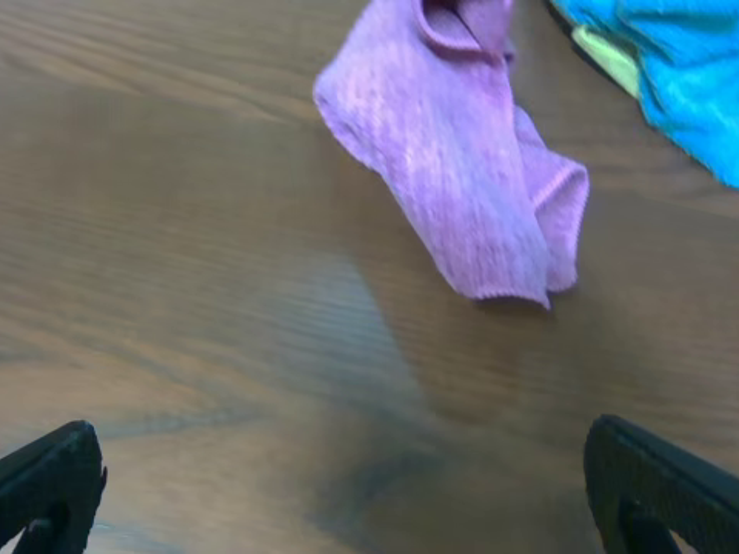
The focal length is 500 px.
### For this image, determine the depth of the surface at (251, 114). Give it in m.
0.312 m

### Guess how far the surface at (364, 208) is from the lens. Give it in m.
0.285 m

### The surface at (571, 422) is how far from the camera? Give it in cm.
23.7 cm

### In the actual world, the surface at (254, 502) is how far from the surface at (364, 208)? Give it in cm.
16.2 cm

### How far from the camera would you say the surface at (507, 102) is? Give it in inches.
11.1 in

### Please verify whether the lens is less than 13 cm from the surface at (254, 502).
no

